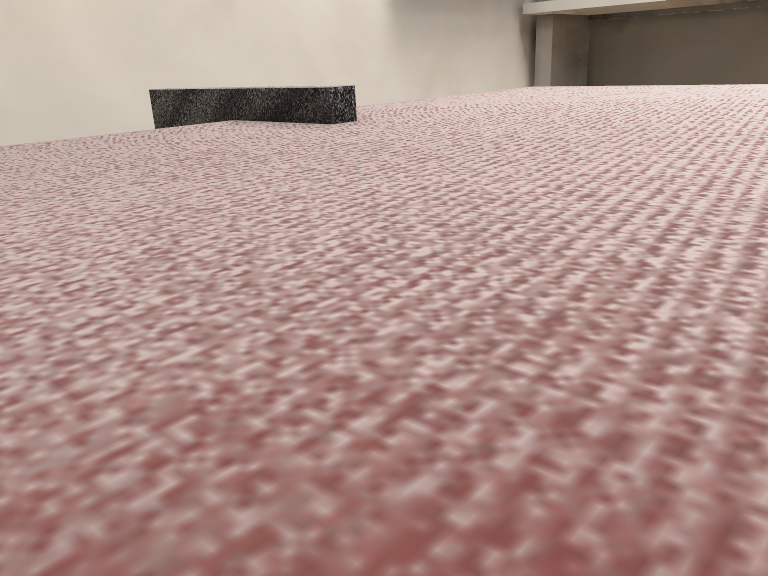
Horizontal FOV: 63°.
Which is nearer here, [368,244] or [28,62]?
[368,244]

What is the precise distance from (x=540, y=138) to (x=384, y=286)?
36.4 centimetres

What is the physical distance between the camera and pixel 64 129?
1.247 m

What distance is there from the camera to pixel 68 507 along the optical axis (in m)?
0.098

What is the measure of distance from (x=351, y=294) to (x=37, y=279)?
0.110 m

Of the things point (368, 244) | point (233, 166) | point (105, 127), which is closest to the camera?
point (368, 244)

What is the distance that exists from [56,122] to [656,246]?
4.254ft

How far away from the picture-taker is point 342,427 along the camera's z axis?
11.6cm

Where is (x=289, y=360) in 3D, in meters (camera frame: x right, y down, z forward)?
(-0.022, 0.017, 0.143)

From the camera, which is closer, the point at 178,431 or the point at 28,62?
the point at 178,431

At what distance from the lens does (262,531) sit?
0.091m

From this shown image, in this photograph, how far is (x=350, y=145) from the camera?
0.517m

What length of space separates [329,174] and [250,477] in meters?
0.300

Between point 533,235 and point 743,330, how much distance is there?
0.314 feet

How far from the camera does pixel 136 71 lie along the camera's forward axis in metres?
1.331

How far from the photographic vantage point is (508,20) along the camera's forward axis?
230.7 cm

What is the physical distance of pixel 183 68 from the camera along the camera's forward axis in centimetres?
140.8

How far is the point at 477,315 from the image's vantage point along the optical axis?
0.537 ft

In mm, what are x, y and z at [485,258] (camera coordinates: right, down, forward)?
(34, -10, 210)

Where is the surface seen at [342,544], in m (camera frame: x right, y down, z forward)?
(-0.006, 0.036, 0.088)

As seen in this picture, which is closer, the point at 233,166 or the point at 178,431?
the point at 178,431

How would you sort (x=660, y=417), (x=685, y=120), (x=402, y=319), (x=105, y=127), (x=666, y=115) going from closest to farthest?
(x=660, y=417), (x=402, y=319), (x=685, y=120), (x=666, y=115), (x=105, y=127)

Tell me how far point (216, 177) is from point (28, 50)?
3.386 feet
